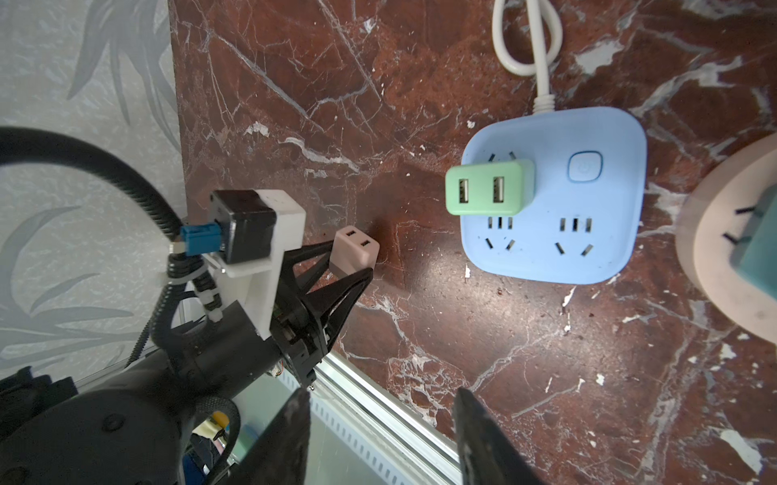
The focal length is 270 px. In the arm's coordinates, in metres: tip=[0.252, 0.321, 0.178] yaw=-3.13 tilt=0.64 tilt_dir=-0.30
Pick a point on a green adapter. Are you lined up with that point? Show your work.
Green adapter: pixel (487, 189)
Spot straight below the gripper: (483, 271)
Error right in the picture ≈ 0.009 m
Error up in the picture ≈ 0.061 m
Picture right, in the arm's axes = (cos(yaw), sin(yaw)) = (cos(-3.13), sin(-3.13)) = (-1.000, -0.012)
Picture up, in the arm's axes = (-sin(yaw), cos(yaw)) = (0.012, -1.000)
Move = error right × picture right + error up × picture up = 0.009 × (-1.000, -0.012) + 0.061 × (0.012, -1.000) = (-0.008, -0.061) m
Target = tip + move = (0.252, 0.321) + (-0.008, -0.061) = (0.244, 0.260) m
Length of the move = √((-0.008)² + (-0.061)²) = 0.062 m
Lined up (within 0.02 m)? 0.062 ≥ 0.02, so no
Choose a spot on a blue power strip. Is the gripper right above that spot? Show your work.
Blue power strip: pixel (567, 239)
Spot straight below the gripper: (483, 271)
Error right in the picture ≈ 0.047 m
Error up in the picture ≈ 0.030 m
Picture right, in the arm's axes = (cos(yaw), sin(yaw)) = (cos(-3.13), sin(-3.13)) = (-1.000, -0.012)
Picture up, in the arm's axes = (-sin(yaw), cos(yaw)) = (0.012, -1.000)
Move = error right × picture right + error up × picture up = 0.047 × (-1.000, -0.012) + 0.030 × (0.012, -1.000) = (-0.047, -0.031) m
Target = tip + move = (0.252, 0.321) + (-0.047, -0.031) = (0.205, 0.290) m
Length of the move = √((-0.047)² + (-0.031)²) = 0.056 m
Lined up (within 0.02 m)? 0.056 ≥ 0.02, so no
